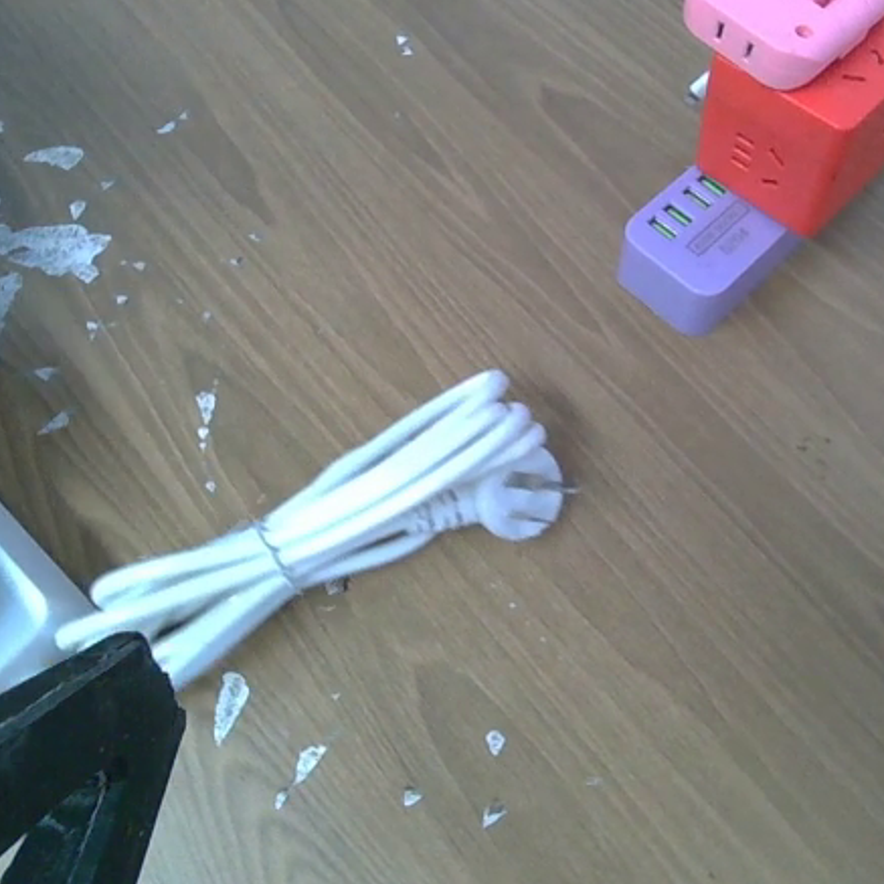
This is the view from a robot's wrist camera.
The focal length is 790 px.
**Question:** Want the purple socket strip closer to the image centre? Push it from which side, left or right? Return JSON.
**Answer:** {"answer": "right"}

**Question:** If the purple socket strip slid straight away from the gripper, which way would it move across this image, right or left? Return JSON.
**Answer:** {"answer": "right"}

